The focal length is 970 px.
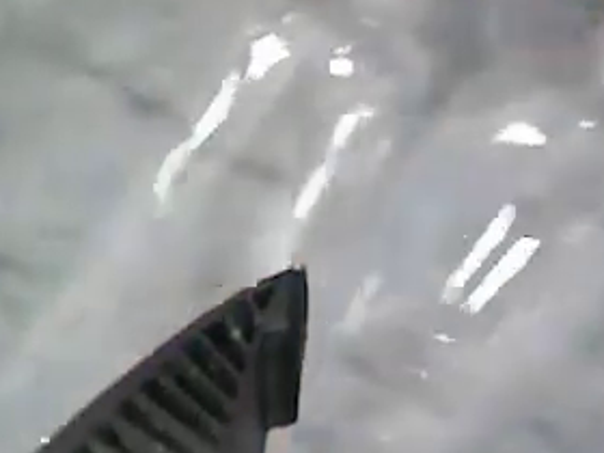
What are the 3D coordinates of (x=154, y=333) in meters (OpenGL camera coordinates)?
(-0.032, -0.023, -0.220)

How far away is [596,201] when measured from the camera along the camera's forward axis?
0.657ft

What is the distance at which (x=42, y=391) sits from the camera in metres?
0.23

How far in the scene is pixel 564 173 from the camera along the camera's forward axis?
7.88 inches

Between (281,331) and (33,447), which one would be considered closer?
(281,331)

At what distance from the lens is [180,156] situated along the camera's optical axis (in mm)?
212

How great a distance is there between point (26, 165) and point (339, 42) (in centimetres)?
7.2

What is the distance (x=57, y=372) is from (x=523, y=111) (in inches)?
4.59

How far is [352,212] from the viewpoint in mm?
208

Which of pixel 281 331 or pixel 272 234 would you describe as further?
pixel 272 234

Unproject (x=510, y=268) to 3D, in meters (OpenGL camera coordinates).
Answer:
(0.044, -0.009, -0.206)

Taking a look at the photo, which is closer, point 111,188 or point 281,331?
point 281,331

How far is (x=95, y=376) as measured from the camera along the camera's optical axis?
22.4 centimetres

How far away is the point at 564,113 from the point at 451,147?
0.081 feet

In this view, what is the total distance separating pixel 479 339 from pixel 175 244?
0.07 metres

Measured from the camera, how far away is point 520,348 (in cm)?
20.9

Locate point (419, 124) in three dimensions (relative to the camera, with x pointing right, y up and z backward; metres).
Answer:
(0.025, 0.022, -0.203)

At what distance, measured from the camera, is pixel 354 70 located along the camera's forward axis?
8.01 inches

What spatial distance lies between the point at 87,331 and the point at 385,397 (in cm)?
6.7

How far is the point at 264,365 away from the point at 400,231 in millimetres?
90

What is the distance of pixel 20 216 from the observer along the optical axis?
21.9 cm
